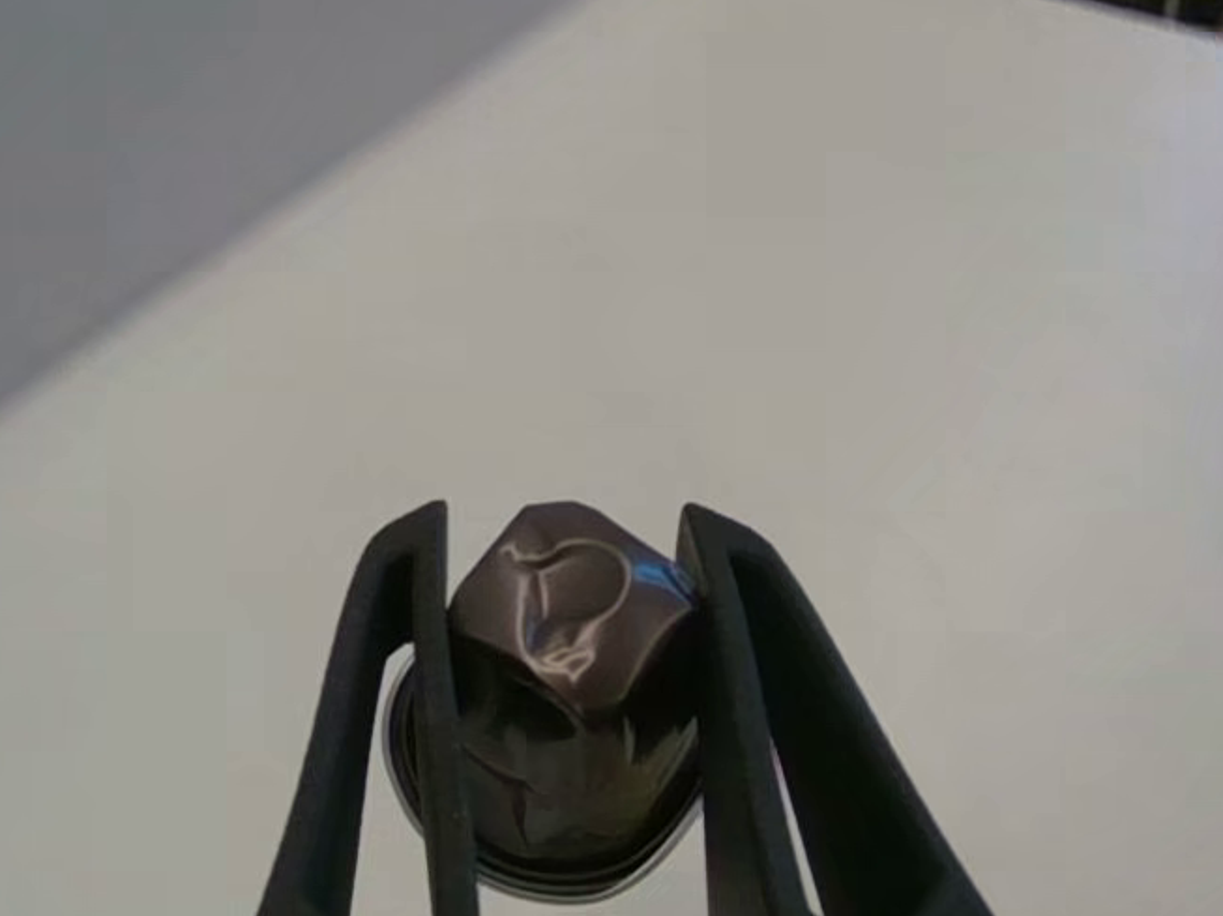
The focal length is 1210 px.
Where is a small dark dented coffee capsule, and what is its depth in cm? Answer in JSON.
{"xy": [570, 607], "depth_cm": 10.7}
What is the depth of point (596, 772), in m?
0.108
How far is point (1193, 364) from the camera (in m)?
0.312
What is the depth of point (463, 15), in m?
0.406
